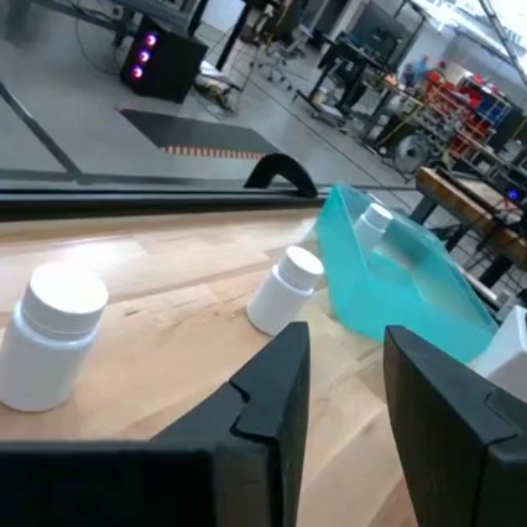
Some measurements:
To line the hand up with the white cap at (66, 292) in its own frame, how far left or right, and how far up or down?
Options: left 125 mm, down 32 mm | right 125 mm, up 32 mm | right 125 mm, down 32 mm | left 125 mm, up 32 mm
left 125 mm, down 32 mm
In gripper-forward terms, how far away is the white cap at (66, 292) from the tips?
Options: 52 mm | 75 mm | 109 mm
109 mm
